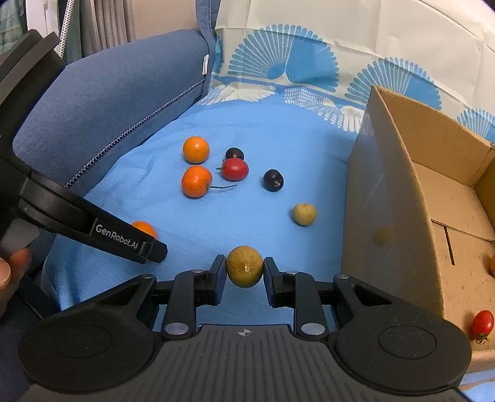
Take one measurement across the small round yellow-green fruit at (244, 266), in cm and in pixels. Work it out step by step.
Actual size ≈ 2.7 cm
Opposite edges: (244, 245), (244, 288)
Apparent size = 288 − 245 = 43 px
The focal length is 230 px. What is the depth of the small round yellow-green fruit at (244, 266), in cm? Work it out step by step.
Distance = focal length × actual size ÷ apparent size = 230 × 2.7 ÷ 43 = 14.4 cm
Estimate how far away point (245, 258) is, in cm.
13.7
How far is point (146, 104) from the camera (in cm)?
35.1
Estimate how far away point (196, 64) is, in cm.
45.6
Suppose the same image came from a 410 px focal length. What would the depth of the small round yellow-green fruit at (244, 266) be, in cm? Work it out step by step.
Distance = focal length × actual size ÷ apparent size = 410 × 2.7 ÷ 43 = 25.7 cm
